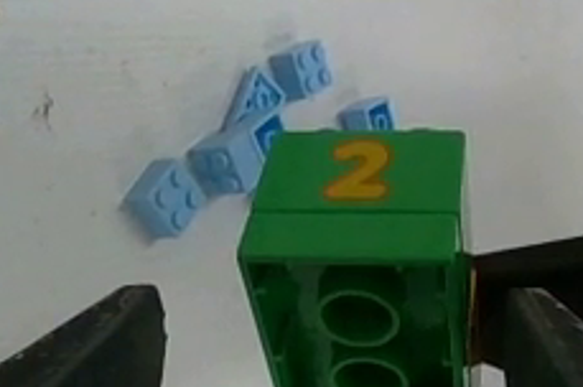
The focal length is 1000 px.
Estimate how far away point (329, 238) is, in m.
0.144
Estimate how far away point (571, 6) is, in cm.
52.6
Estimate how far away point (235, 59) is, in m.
0.308
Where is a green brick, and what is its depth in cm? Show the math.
Position in the image: (355, 281)
Edge pixels: (254, 310), (467, 306)
Size in pixels = sqrt((467 - 254)^2 + (310 - 306)^2) = 213 px
Physical size ≈ 3.3 cm
Depth = focal length * physical size / size in pixels = 1000 * 3.3 / 213 = 15.5 cm
